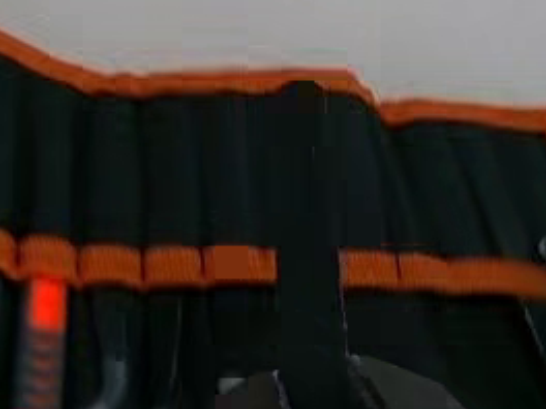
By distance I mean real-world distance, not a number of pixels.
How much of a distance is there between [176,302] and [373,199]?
0.209 feet

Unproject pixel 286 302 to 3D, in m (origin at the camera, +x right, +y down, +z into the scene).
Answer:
(0.002, 0.012, 0.098)

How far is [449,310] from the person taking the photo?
0.678ft

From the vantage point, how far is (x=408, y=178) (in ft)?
0.77

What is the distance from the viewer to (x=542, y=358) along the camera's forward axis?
0.662ft

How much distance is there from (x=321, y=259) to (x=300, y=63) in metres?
0.14

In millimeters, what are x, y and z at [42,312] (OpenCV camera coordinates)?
(-50, 23, 172)

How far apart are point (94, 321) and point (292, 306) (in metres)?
0.09

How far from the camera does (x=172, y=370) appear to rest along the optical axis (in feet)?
0.57

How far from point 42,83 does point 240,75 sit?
0.183 feet

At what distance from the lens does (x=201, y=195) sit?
0.21 meters

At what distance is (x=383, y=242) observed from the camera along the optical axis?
0.697ft

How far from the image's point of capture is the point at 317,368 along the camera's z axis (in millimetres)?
89

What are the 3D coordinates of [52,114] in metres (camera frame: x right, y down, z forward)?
(-0.057, -0.023, 0.213)

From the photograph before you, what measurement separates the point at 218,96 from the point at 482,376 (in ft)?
0.34

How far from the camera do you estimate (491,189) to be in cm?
23.5

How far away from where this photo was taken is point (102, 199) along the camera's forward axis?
0.657ft
